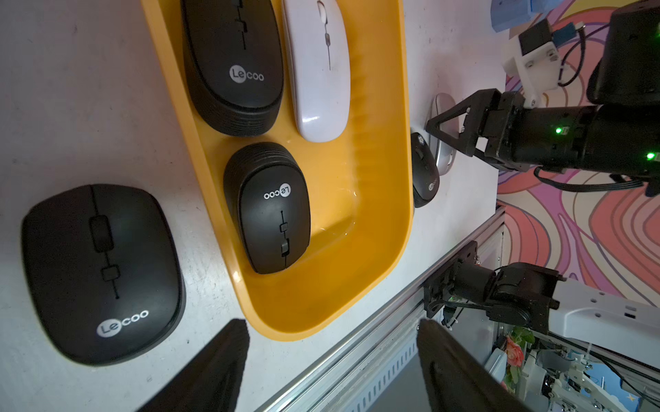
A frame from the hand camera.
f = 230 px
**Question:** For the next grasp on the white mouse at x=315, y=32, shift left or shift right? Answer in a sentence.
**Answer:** Aligning the TCP with the white mouse at x=315, y=32 requires a shift to the left.

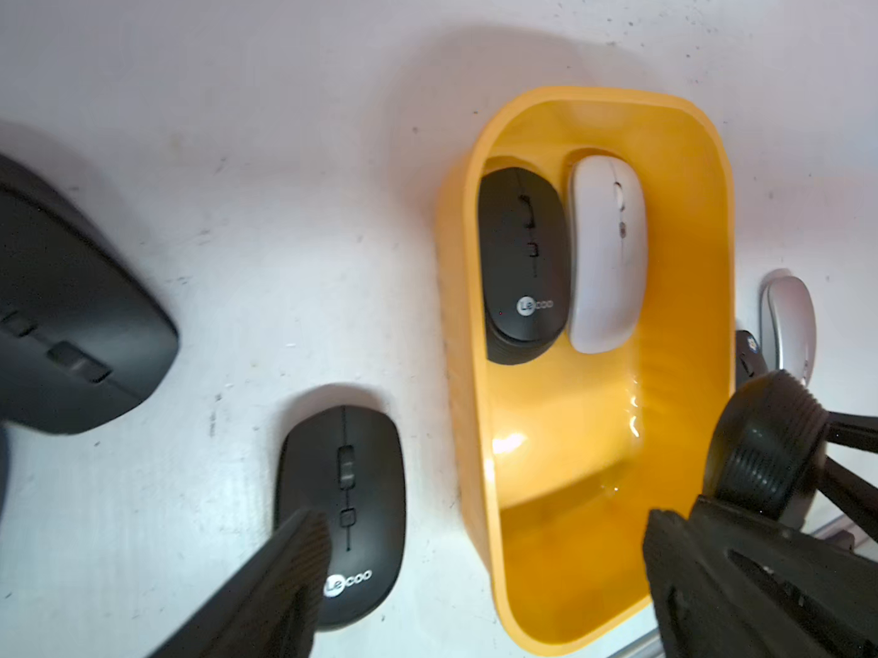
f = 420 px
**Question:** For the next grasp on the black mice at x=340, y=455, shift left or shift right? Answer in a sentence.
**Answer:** Aligning the TCP with the black mice at x=340, y=455 requires a shift to the left.

